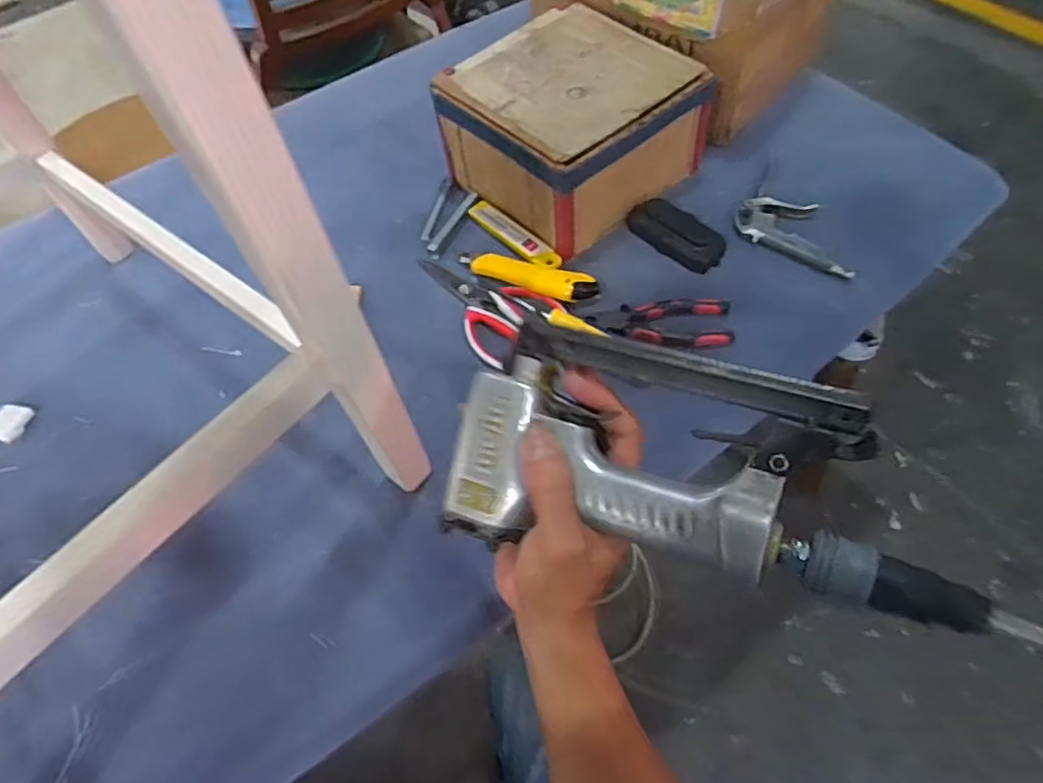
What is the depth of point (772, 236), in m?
0.689
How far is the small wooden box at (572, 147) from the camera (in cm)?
72.3
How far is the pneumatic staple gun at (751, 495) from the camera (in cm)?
32.7
